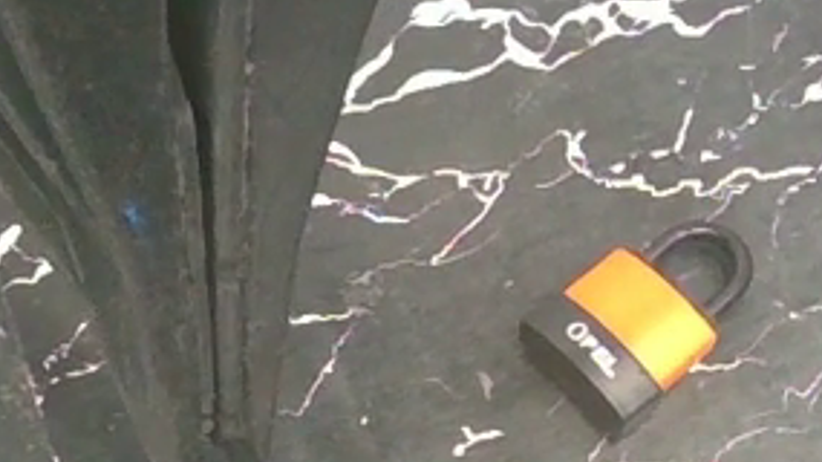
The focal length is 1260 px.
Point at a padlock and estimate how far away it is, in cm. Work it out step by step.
Position in the image: (615, 336)
Endpoints: (600, 263), (696, 363)
Size in the image = sqrt((696 - 600)^2 + (363 - 263)^2) = 139 px
Actual size ≈ 4.2 cm
Depth = focal length * actual size / size in the image = 1260 * 4.2 / 139 = 38.1 cm
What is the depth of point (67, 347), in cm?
43.7
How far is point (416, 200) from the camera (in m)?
0.429
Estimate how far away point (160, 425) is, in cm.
16.0
